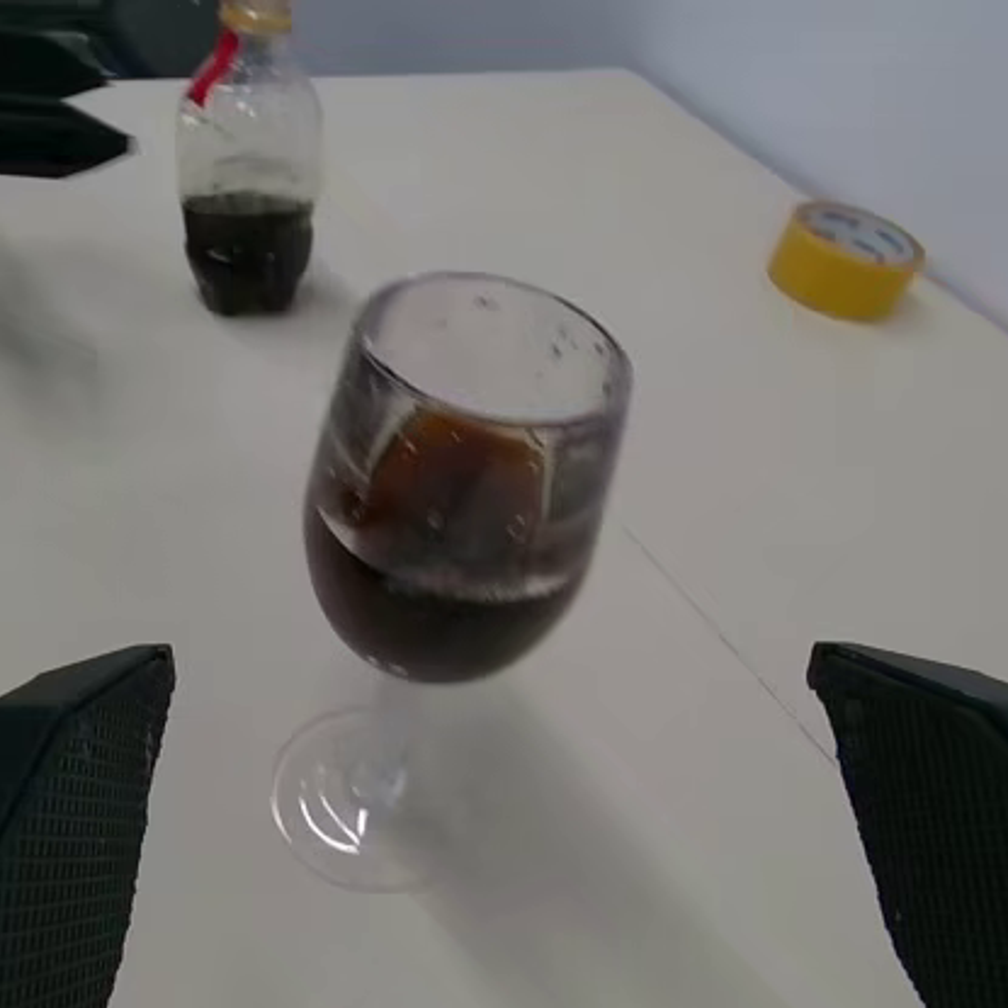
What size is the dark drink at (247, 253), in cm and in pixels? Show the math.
Physical size ≈ 5.9 cm
Endpoints: (188, 253), (309, 253)
Size in pixels = 309 - 188 = 121 px
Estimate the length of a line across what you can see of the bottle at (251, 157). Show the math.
Physical size ≈ 6.4 cm
Endpoints: (178, 157), (319, 157)
Size in pixels = 319 - 178 = 141 px
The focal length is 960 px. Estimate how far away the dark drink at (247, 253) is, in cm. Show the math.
Depth = focal length × physical size / size in pixels = 960 × 5.9 / 121 = 46.8 cm
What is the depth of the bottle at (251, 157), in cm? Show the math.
Depth = focal length × physical size / size in pixels = 960 × 6.4 / 141 = 43.6 cm
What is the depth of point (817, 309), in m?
0.595
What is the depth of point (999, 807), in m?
0.073
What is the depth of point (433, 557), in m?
0.197
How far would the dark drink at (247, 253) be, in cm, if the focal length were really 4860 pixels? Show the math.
Depth = focal length × physical size / size in pixels = 4860 × 5.9 / 121 = 237.0 cm
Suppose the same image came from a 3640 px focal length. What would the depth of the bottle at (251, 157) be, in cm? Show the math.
Depth = focal length × physical size / size in pixels = 3640 × 6.4 / 141 = 165.2 cm
